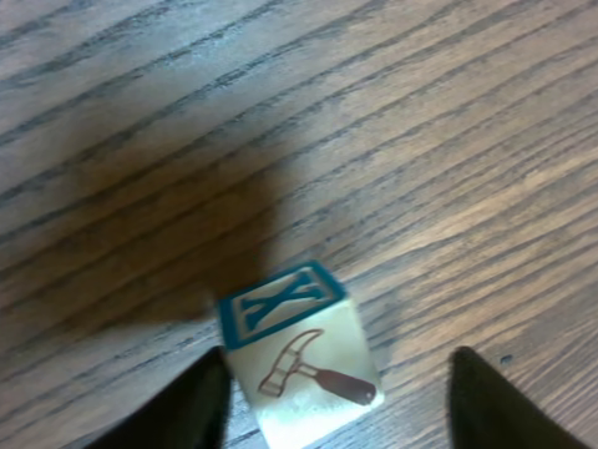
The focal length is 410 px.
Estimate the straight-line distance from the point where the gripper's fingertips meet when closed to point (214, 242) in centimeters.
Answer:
4.3

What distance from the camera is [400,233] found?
0.12 metres

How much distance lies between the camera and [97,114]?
0.311 feet

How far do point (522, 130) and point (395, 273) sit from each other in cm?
6.1

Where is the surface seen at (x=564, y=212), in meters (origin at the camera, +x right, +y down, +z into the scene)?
(0.093, -0.004, 0.134)

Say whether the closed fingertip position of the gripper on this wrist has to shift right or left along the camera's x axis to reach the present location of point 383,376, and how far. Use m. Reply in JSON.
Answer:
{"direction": "right", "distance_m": 0.020}

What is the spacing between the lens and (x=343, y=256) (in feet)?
0.38

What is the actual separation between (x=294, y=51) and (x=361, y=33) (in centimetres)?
1.9

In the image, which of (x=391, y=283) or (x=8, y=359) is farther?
(x=391, y=283)

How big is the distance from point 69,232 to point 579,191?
157mm

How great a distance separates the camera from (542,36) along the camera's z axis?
0.12m

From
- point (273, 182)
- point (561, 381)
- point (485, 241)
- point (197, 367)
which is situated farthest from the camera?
point (561, 381)

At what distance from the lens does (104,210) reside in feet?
0.33

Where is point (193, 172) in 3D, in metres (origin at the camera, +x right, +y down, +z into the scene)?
(-0.026, -0.013, 0.102)

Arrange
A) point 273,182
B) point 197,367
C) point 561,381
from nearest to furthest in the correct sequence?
point 197,367 < point 273,182 < point 561,381

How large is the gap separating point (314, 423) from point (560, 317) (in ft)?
0.36

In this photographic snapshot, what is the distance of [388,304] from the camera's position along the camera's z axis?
0.407ft

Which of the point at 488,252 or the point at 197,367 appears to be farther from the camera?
the point at 488,252

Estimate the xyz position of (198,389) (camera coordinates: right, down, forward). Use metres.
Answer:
(-0.018, 0.030, 0.076)

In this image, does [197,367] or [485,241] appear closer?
[197,367]

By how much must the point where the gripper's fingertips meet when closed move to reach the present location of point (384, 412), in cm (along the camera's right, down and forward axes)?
(2.1, 2.9, 3.8)

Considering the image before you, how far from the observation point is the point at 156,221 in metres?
0.10

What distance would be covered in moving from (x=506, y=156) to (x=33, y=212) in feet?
0.43

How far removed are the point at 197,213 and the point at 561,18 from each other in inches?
4.87

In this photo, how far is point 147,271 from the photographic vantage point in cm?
10.5

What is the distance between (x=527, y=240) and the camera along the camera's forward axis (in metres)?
0.13

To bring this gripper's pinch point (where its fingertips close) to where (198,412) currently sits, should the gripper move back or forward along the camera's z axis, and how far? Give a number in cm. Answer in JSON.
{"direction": "back", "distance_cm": 1.9}
